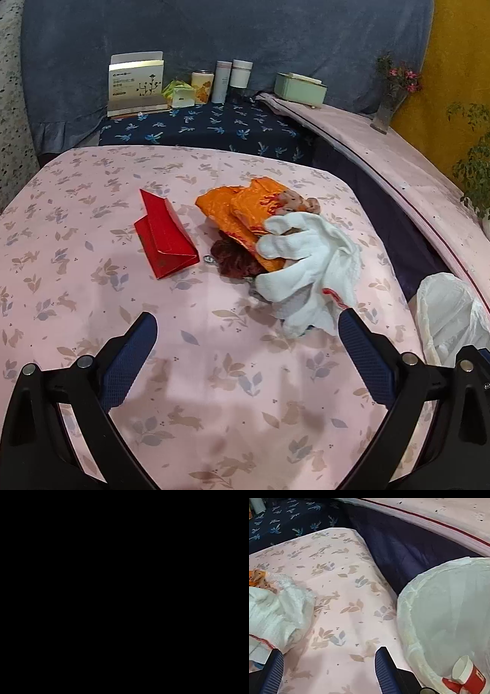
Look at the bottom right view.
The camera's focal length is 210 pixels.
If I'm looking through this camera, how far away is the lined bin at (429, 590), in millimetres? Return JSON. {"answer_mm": 312}
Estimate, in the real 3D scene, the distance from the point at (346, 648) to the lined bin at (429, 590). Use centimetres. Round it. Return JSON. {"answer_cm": 15}
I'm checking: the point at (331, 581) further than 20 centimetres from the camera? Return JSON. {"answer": true}
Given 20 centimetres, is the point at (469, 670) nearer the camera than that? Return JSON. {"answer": false}
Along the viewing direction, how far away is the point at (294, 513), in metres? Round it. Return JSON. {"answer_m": 0.77}
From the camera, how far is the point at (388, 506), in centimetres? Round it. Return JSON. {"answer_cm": 49}
